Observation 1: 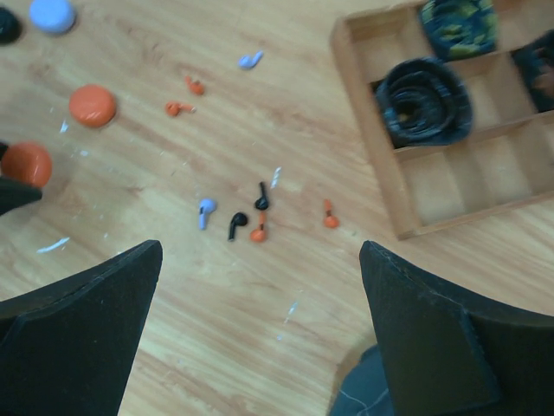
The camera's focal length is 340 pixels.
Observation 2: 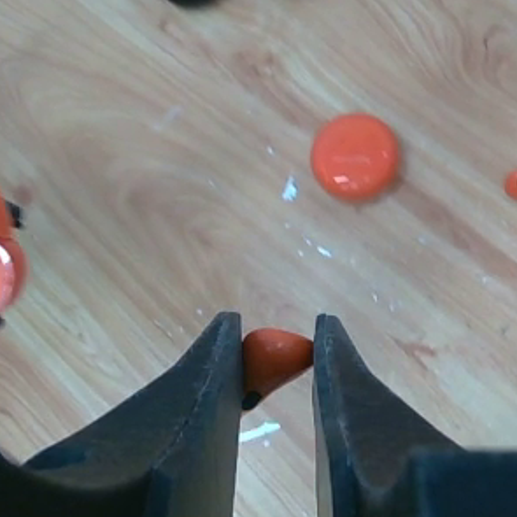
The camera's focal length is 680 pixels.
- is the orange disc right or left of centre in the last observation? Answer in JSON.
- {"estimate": "right"}
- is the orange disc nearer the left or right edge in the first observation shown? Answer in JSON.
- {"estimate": "left"}
